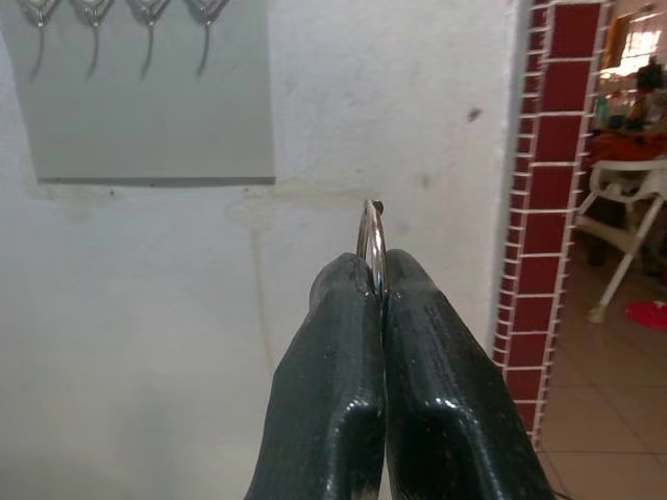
1. Along the viewing direction, how far away is the surface at (266, 208)? Tell me briefly.
50.5 centimetres, roughly.
2. Distance of the surface at (169, 293) from the lens? Answer in a sentence.
The depth is 55.2 centimetres.
3. Give me the depth of the surface at (227, 209). Answer in a sentence.
It's about 50.8 centimetres away.
